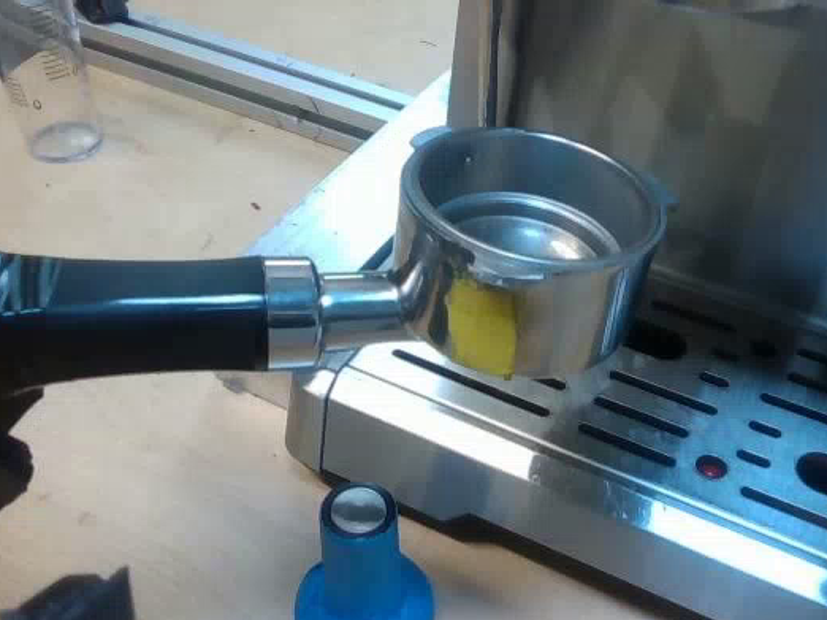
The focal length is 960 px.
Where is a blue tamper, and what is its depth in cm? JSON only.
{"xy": [358, 611], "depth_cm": 33.3}
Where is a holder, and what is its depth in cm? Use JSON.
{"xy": [531, 271], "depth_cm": 19.5}
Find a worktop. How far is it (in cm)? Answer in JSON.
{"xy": [182, 525], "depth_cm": 38.7}
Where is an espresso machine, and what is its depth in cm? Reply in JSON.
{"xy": [737, 189], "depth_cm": 37.7}
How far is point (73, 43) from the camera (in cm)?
52.1
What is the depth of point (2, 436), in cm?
21.8
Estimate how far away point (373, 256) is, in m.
0.43
